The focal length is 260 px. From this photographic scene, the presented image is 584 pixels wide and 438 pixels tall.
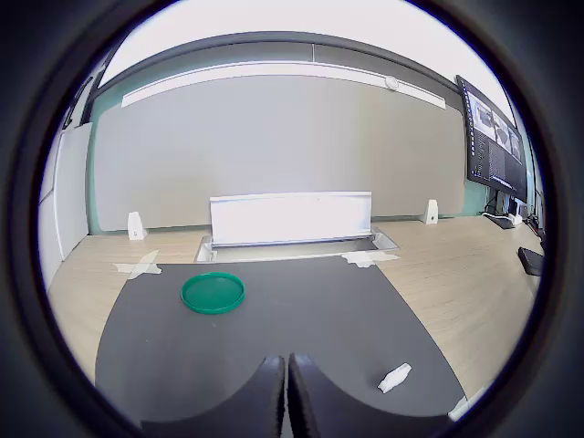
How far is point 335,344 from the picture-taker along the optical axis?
9.15 inches

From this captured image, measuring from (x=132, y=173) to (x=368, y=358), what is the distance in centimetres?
56.3

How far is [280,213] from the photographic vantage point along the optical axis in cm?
48.9

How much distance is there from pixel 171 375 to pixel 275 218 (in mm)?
368

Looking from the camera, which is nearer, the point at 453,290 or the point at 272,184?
the point at 453,290

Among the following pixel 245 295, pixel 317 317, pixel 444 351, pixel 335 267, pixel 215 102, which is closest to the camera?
pixel 444 351

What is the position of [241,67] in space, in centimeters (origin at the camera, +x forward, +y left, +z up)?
(41.2, 11.0, 32.9)

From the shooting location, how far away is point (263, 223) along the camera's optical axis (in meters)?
0.487

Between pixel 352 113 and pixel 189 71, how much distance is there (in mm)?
374

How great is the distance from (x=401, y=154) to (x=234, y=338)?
1.634ft

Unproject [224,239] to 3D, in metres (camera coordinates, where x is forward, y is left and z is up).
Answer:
(0.476, 0.133, -0.025)

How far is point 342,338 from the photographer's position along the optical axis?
9.47 inches

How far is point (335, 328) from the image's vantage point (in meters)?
0.255

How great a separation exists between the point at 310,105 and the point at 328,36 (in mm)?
202

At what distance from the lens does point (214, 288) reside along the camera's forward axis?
0.320 metres

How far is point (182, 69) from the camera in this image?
39.5 centimetres

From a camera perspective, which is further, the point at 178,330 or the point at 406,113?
the point at 406,113

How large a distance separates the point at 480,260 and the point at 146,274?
619 millimetres

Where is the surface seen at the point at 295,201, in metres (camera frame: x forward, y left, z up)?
(0.490, -0.001, 0.047)

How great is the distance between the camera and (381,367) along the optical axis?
0.632ft

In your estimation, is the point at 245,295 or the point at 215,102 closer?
the point at 245,295

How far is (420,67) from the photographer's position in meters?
0.430

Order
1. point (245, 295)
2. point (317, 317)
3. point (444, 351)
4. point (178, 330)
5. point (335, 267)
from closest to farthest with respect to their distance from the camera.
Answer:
1. point (444, 351)
2. point (178, 330)
3. point (317, 317)
4. point (245, 295)
5. point (335, 267)
